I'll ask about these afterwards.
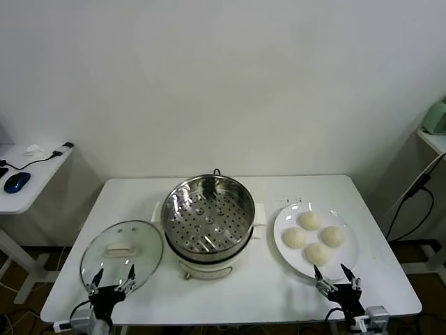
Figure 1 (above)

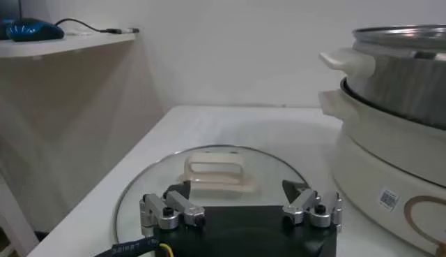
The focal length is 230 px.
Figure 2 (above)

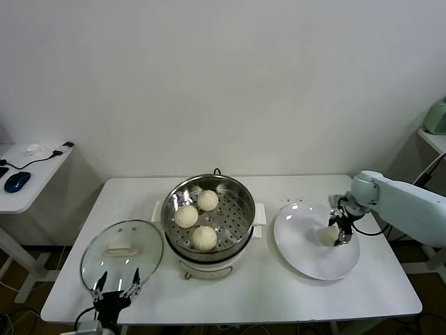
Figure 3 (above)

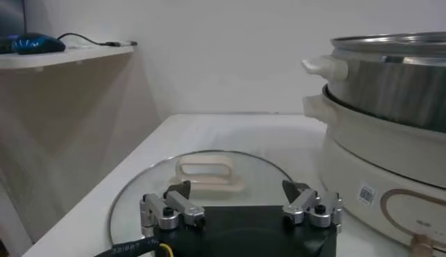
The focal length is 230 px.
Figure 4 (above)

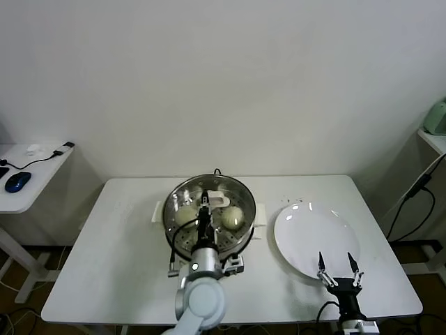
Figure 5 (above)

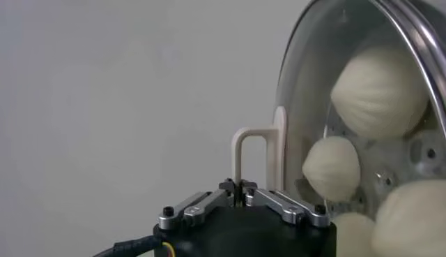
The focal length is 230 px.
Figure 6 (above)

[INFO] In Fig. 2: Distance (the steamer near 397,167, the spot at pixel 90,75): 776mm
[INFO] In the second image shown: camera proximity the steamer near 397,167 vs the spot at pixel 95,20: the steamer near 397,167
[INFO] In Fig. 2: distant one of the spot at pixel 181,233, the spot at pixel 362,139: the spot at pixel 362,139
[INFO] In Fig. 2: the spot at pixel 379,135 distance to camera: 250mm
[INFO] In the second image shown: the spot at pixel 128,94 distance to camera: 707mm
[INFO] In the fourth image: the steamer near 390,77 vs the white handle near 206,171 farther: the white handle
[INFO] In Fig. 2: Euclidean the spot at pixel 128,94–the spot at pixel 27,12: 345mm
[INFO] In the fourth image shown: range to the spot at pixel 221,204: 337mm
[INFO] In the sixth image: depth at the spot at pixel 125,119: 522mm
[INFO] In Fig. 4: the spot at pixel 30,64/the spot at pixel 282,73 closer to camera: the spot at pixel 30,64
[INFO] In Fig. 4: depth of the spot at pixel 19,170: 898mm
